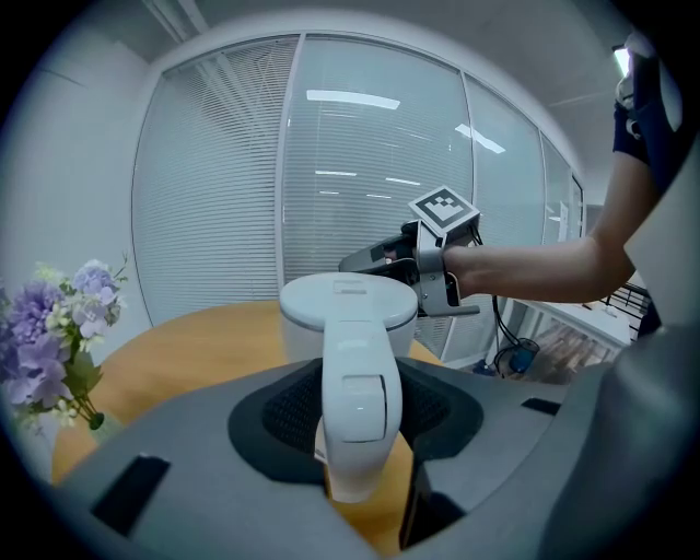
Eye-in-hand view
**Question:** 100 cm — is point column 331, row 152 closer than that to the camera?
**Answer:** Yes

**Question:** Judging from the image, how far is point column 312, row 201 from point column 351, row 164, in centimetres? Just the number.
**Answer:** 25.9

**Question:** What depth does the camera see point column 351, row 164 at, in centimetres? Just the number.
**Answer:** 69.1

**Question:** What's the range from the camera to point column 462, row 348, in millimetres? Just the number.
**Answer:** 1139

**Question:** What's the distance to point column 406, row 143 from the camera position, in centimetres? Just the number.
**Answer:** 68.4

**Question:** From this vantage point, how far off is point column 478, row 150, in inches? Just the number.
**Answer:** 28.2

